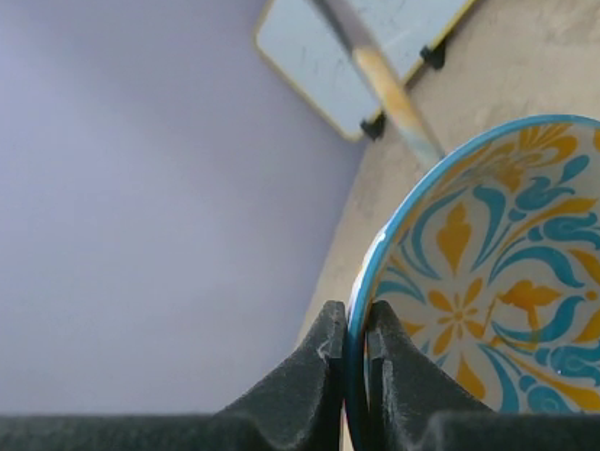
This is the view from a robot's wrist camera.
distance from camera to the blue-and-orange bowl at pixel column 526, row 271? 17.2 cm, roughly.
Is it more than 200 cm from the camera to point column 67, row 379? no
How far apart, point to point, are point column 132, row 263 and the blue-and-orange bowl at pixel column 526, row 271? I'd say 70.7 cm.
